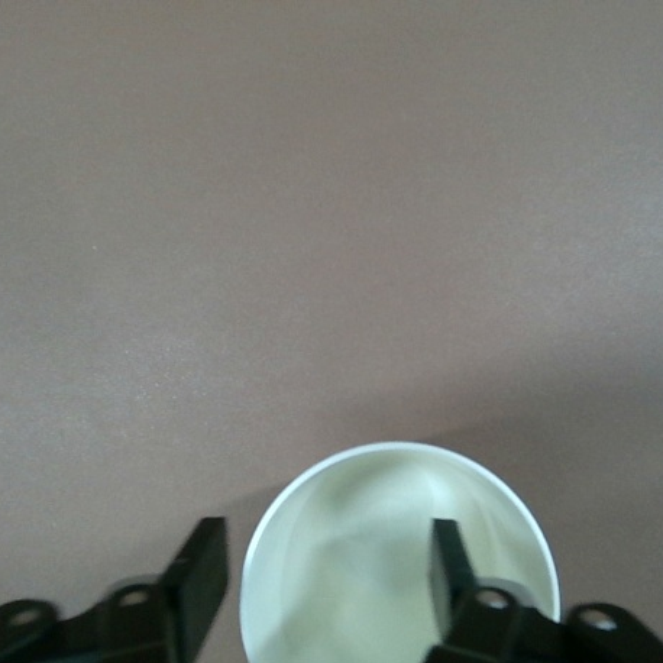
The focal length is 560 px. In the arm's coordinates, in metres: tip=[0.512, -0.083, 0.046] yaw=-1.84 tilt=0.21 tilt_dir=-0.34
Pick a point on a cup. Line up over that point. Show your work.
Cup: at (336, 611)
Going straight down, the gripper lands at: (332, 541)
Gap right in the picture ≈ 0.002 m
Gap up in the picture ≈ -0.021 m
Picture right, in the arm's axes = (cos(yaw), sin(yaw)) = (cos(-1.84), sin(-1.84)) = (-0.266, -0.964)
Picture up, in the arm's axes = (-sin(yaw), cos(yaw)) = (0.964, -0.266)
Move = gap right · picture right + gap up · picture up = 0.002 · (-0.266, -0.964) + (-0.021) · (0.964, -0.266) = (-0.021, 0.004) m
Goal = tip + move = (0.512, -0.083) + (-0.021, 0.004) = (0.491, -0.079) m
Distance to move = √((-0.021)² + 0.004²) = 0.021 m
Lined up before moving (within 0.02 m)? 0.021 ≥ 0.02, so no
